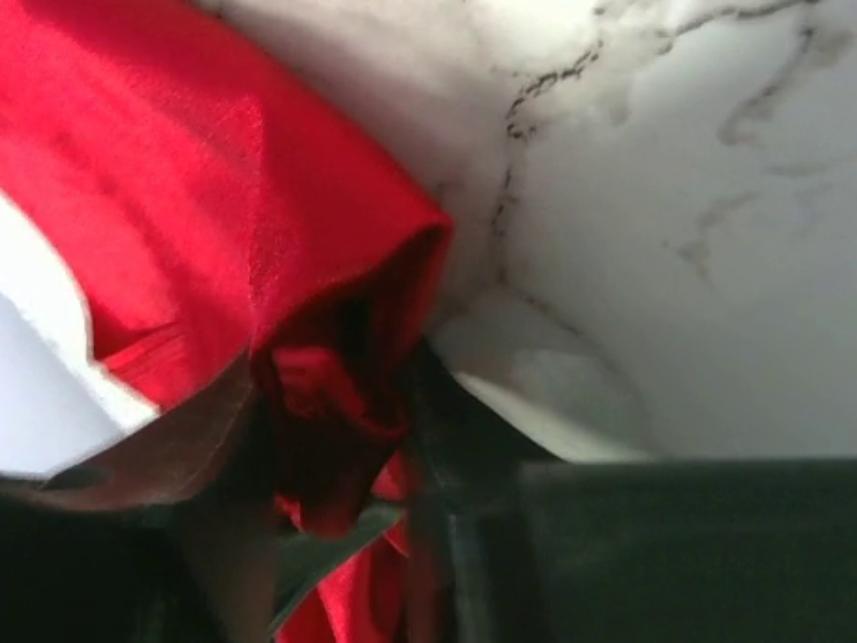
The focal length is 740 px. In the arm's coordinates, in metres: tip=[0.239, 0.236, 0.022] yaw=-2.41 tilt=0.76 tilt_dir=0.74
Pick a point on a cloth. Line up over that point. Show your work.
Cloth: at (222, 216)
Spot straight below the gripper: (375, 310)
Gap right in the picture ≈ -0.035 m
Gap up in the picture ≈ 0.010 m
Picture right, in the arm's axes = (cos(yaw), sin(yaw)) = (cos(-2.41), sin(-2.41)) = (-0.744, -0.668)
Picture up, in the arm's axes = (-sin(yaw), cos(yaw)) = (0.668, -0.744)
Move = gap right × picture right + gap up × picture up = -0.035 × (-0.744, -0.668) + 0.010 × (0.668, -0.744) = (0.033, 0.016) m
New position = tip + move = (0.239, 0.236) + (0.033, 0.016) = (0.272, 0.252) m
Distance to move = √(0.033² + 0.016²) = 0.037 m
Lined up already (within 0.02 m)? 0.037 ≥ 0.02, so no
